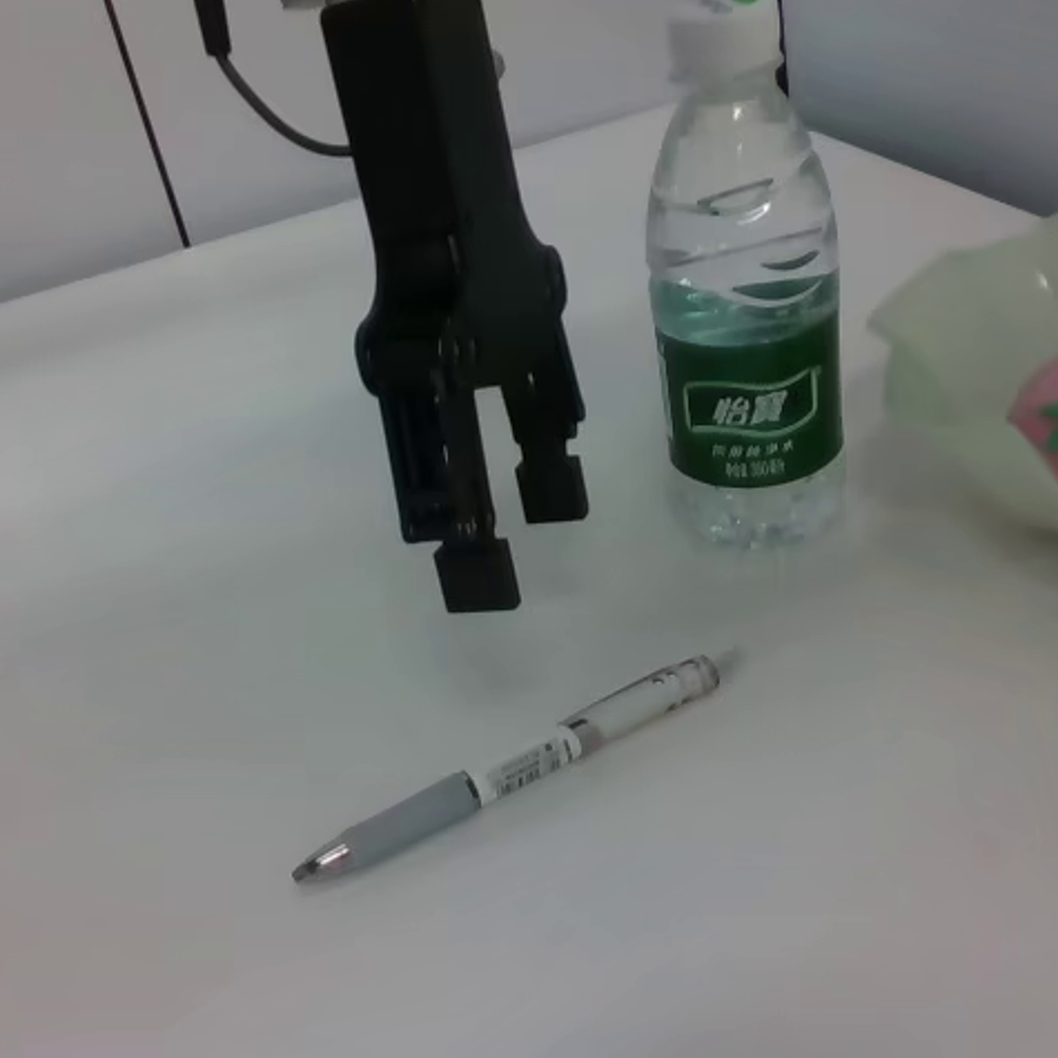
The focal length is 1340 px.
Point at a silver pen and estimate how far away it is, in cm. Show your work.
Location: (687, 680)
Edges: (294, 879), (735, 656)
Span in the image = √((735 - 294)² + (879 - 656)²) = 494 px
Physical span ≈ 15.3 cm
Depth = focal length · physical span / span in the image = 1340 · 15.3 / 494 = 41.5 cm
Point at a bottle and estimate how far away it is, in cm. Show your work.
Location: (742, 234)
Edges: (651, 271), (836, 264)
Span in the image = √((836 - 651)² + (271 - 264)²) = 185 px
Physical span ≈ 5.7 cm
Depth = focal length · physical span / span in the image = 1340 · 5.7 / 185 = 41.3 cm
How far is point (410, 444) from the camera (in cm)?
36.8
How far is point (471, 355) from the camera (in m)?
0.369
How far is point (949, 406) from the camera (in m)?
0.467
